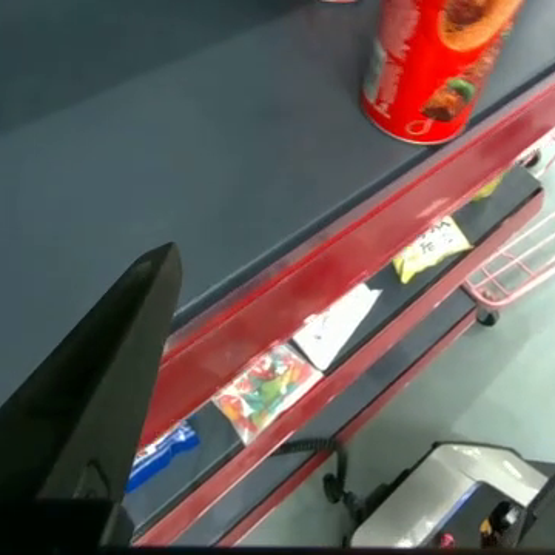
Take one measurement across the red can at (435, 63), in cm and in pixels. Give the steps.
Actual size ≈ 6.0 cm
Endpoints: (373, 49), (486, 75)
Size in pixels = √((486 - 373)² + (75 - 49)²) = 116 px
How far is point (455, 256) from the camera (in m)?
0.756
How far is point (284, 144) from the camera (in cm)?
27.6
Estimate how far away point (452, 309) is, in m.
1.182
